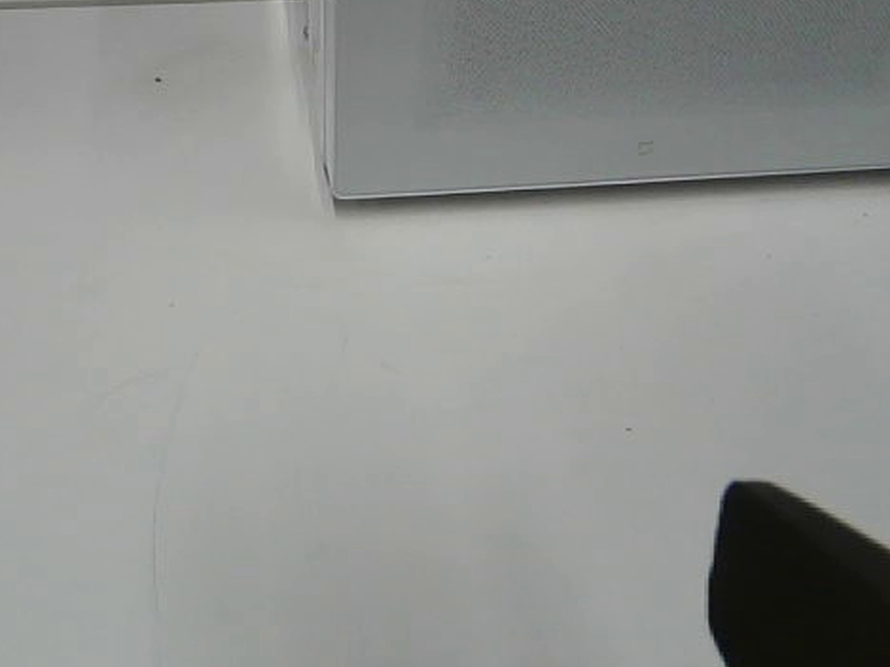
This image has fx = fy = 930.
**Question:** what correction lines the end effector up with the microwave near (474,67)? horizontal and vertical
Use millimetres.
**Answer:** right by 73, up by 40

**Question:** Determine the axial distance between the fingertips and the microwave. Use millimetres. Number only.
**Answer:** 413

